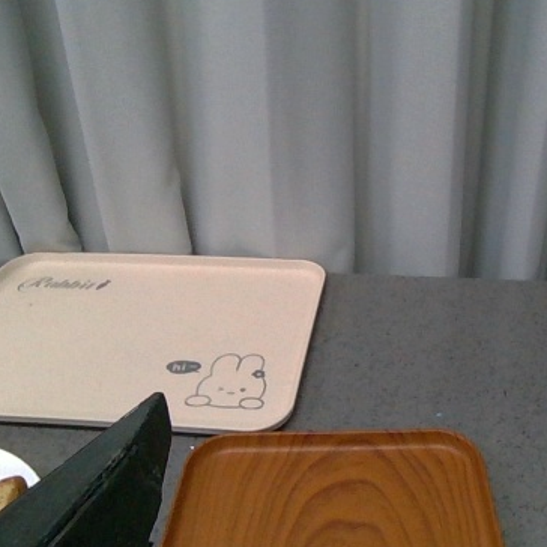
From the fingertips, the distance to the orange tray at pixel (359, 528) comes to 33 centimetres.
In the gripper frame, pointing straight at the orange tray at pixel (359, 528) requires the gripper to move down.
